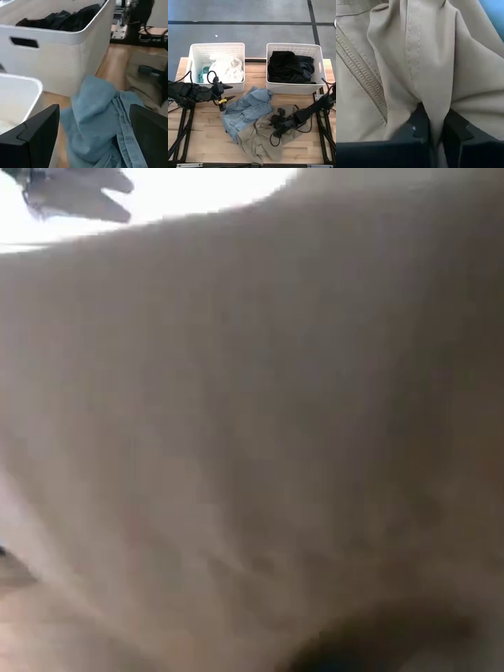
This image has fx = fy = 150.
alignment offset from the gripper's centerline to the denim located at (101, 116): Right 2.9 cm; down 12.3 cm.
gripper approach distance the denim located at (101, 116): 19.3 cm.
